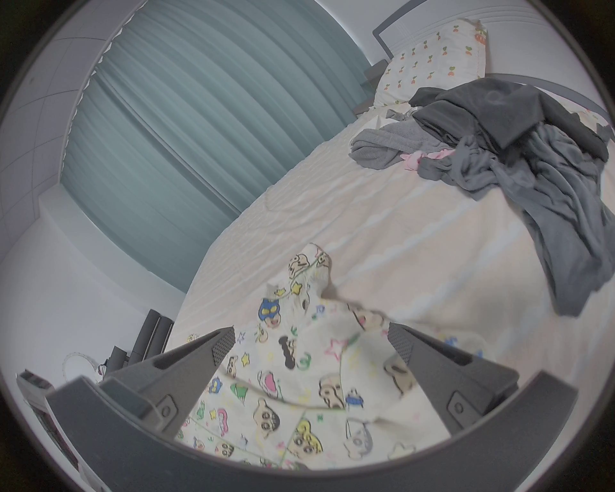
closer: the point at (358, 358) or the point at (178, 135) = the point at (358, 358)
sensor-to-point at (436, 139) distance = 231 millimeters
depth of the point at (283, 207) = 613 millimeters
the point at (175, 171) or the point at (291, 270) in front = the point at (291, 270)
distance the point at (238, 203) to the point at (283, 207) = 977 millimeters
